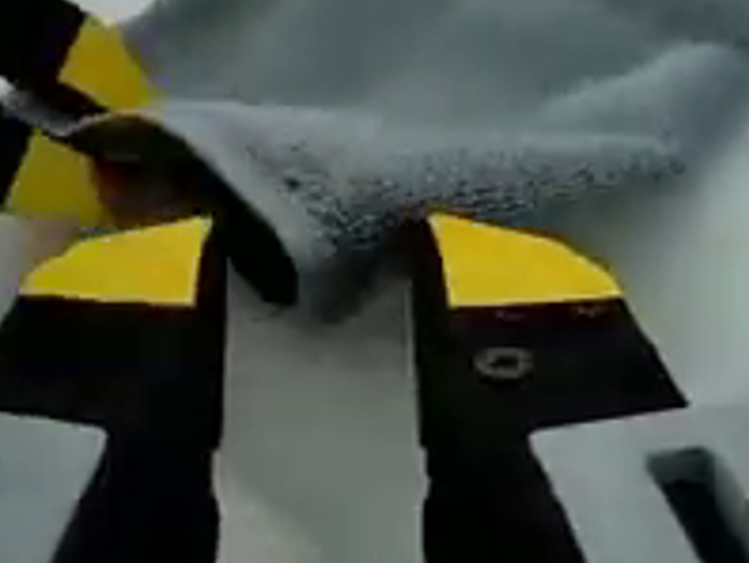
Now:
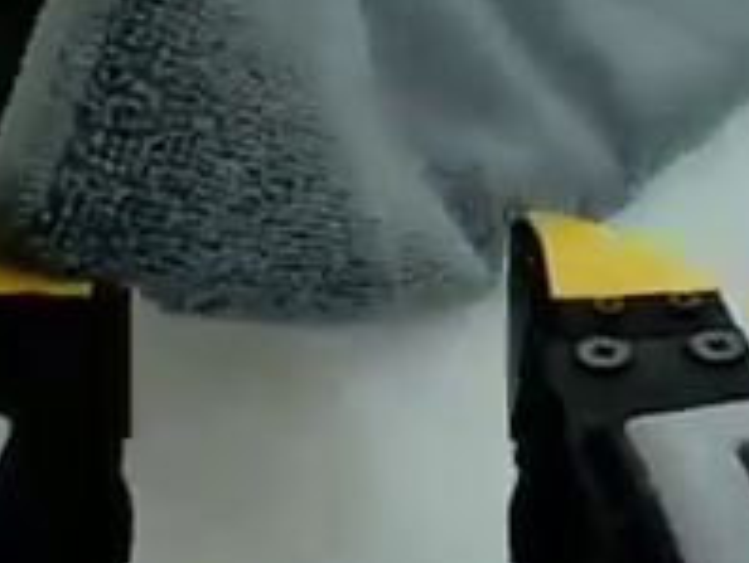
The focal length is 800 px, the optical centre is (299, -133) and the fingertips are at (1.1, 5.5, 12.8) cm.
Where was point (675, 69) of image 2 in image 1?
out of view
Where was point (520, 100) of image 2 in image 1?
[636, 50]
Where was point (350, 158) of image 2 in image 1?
[531, 152]
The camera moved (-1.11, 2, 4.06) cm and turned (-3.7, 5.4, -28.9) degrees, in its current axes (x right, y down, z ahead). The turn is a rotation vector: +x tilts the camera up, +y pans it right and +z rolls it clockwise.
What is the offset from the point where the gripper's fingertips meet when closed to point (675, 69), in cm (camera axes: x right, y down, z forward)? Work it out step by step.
In image 1: out of view, so can't triangulate
Estimated depth: about 21.4 cm
Right of the camera: about 11.2 cm
Down from the camera: about 6.0 cm
From the fingertips = (right, down, depth) - fingertips = (11.2, 6.0, 21.4) - (1.1, 5.5, 12.8) = (10.1, 0.5, 8.6) cm
If I closed now, would that point be between the fingertips? no
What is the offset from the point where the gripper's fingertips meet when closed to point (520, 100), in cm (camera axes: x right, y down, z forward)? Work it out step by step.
In image 1: (636, 50)
Lens distortion: too large to triangulate
Estimated depth: about 19.8 cm
Right of the camera: about 5.8 cm
Down from the camera: about 6.1 cm
From the fingertips = (right, down, depth) - fingertips = (5.8, 6.1, 19.8) - (1.1, 5.5, 12.8) = (4.7, 0.6, 7.0) cm
If I closed now, would that point be between the fingertips? no
